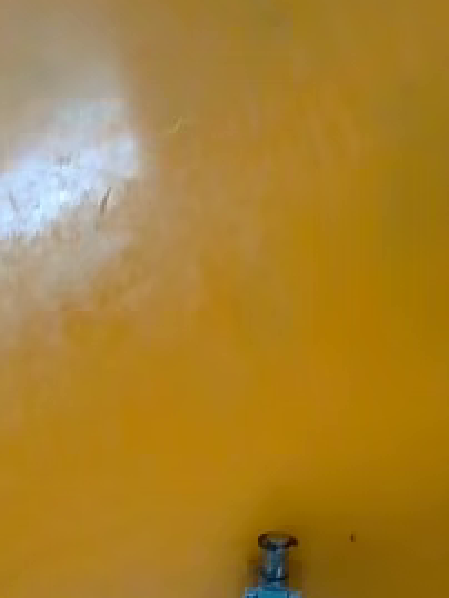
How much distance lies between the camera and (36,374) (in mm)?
150

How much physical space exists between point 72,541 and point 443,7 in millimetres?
107

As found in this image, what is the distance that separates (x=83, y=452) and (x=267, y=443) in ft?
0.11

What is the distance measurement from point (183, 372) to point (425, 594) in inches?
2.34

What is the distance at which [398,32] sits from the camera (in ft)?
0.45

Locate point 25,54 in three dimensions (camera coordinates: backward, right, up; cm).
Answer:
(-14.2, -3.1, 3.7)

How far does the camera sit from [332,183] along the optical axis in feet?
0.47

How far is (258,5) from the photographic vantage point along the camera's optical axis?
139 mm

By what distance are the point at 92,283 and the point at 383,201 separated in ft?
0.16

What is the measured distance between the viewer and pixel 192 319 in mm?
146

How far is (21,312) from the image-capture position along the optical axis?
0.486 ft

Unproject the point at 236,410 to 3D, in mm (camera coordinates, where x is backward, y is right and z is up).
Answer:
(-148, 2, -19)

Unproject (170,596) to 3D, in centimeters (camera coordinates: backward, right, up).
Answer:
(-15.5, -1.0, -5.5)

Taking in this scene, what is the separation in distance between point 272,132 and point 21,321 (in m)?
0.05

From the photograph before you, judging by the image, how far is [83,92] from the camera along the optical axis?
0.467 feet

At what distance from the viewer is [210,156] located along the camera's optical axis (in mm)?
142

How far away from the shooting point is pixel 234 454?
0.491 ft

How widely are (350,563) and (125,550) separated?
0.04m
